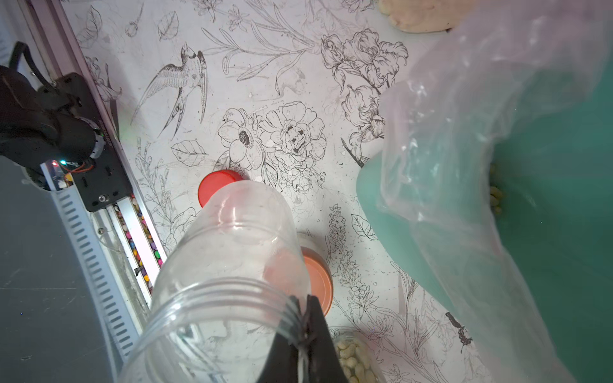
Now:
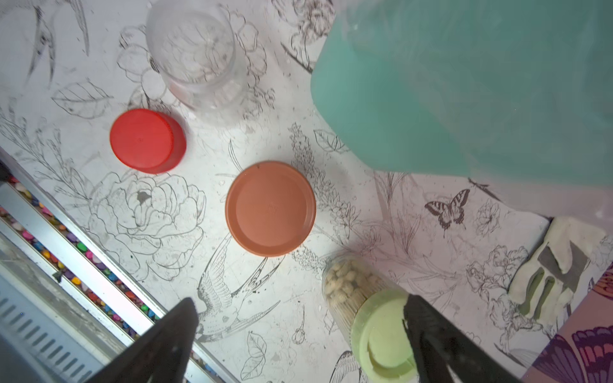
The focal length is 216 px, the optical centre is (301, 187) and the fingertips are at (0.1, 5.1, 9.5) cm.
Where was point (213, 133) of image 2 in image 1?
[269, 196]
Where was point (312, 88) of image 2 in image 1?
[358, 182]
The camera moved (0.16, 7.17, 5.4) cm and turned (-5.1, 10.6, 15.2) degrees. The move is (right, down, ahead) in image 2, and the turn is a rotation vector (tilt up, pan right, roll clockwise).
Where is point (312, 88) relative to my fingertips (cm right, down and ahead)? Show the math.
Match in image 1: (358, 182)
Lens distortion: small, but non-square pixels can throw off triangulation
Depth ≈ 28.7 cm
Right of the camera ≈ 1.6 cm
Down from the camera ≈ -12.3 cm
From the fingertips = (right, down, depth) - fingertips = (1.6, -12.3, 28.7) - (0.1, 5.1, 9.5) = (1.5, -17.4, 19.2) cm
Is that point where the fingertips would close? no
